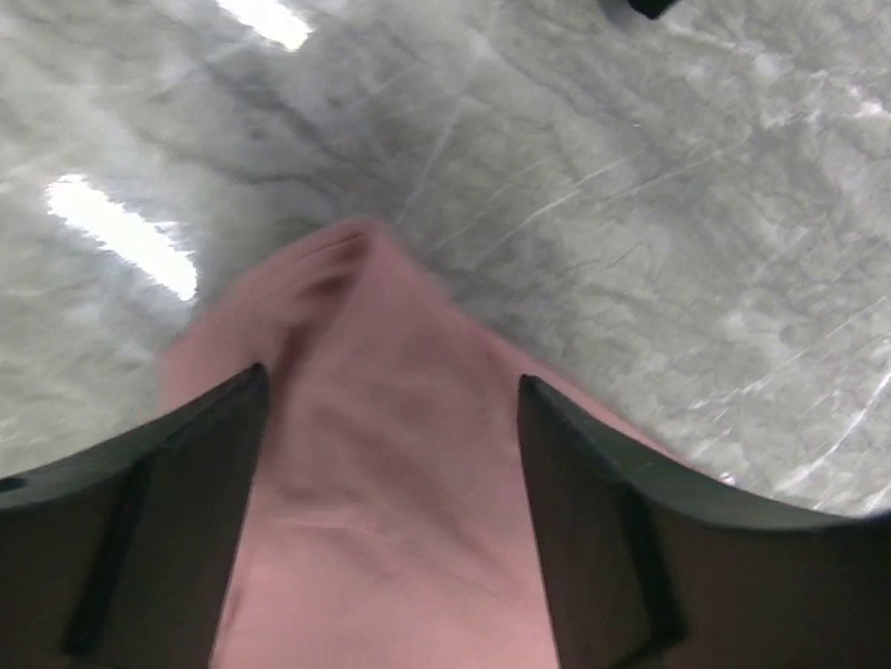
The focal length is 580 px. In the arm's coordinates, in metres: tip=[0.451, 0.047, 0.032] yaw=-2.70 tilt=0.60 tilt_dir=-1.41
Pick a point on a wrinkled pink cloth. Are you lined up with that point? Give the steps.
Wrinkled pink cloth: at (388, 556)
Spot straight below the gripper: (383, 363)
Error right in the image: about 0.001 m
Error up in the image: about -0.066 m
Image right, in the arm's axes = (cos(yaw), sin(yaw)) = (cos(-2.70), sin(-2.70)) = (-0.904, -0.427)
Image up, in the arm's axes = (-sin(yaw), cos(yaw)) = (0.427, -0.904)
Move = error right * image right + error up * image up = 0.001 * (-0.904, -0.427) + (-0.066) * (0.427, -0.904) = (-0.029, 0.059) m
Goal = tip + move = (0.451, 0.047) + (-0.029, 0.059) = (0.422, 0.106) m
Distance to move = sqrt((-0.029)^2 + 0.059^2) = 0.066 m
Lined up (within 0.02 m)? 0.066 >= 0.02, so no
